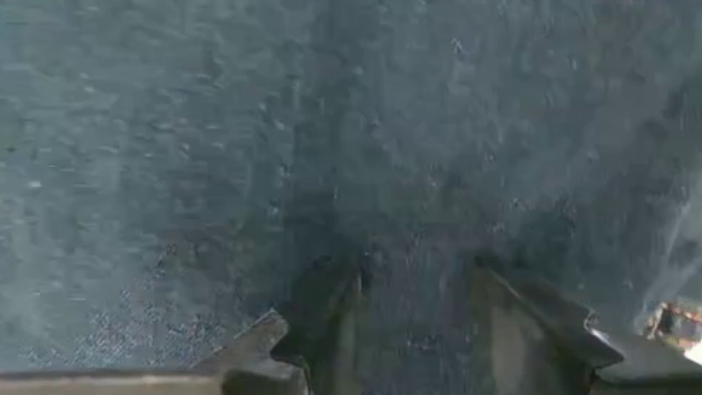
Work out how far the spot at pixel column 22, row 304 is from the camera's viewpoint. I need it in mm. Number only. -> 113
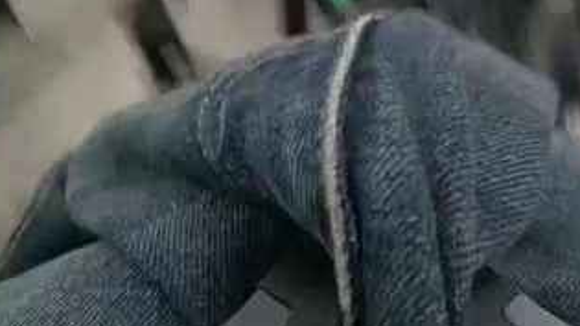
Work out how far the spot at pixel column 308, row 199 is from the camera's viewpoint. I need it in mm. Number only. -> 82
